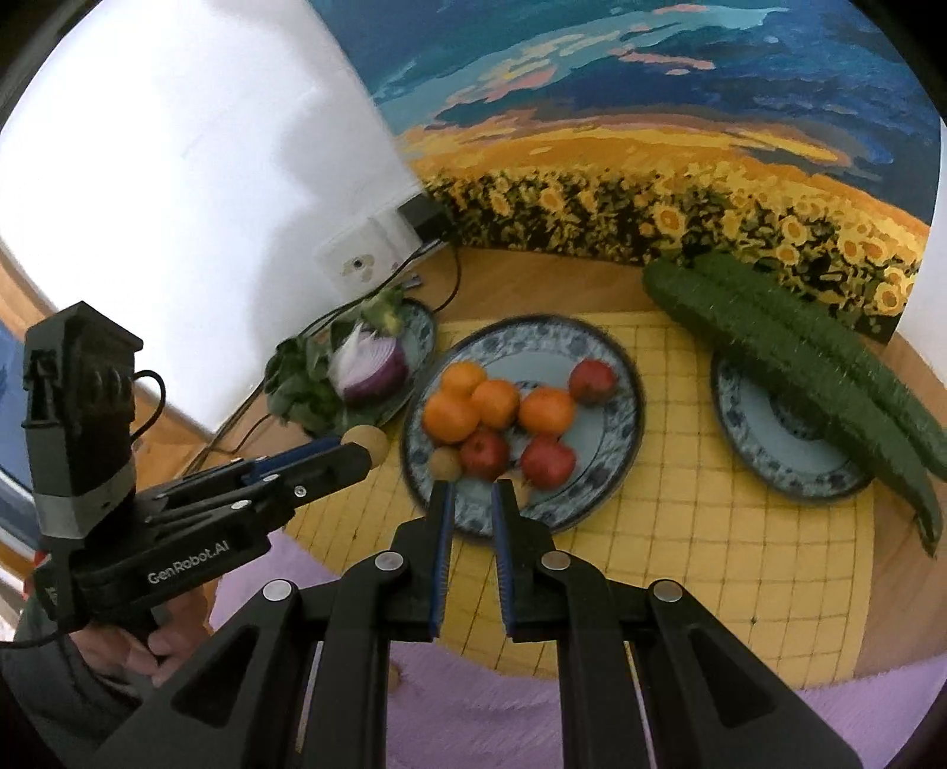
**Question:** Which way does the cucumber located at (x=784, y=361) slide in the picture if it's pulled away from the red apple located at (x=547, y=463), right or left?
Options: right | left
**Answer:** right

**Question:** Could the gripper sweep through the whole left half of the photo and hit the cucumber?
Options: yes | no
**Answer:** no

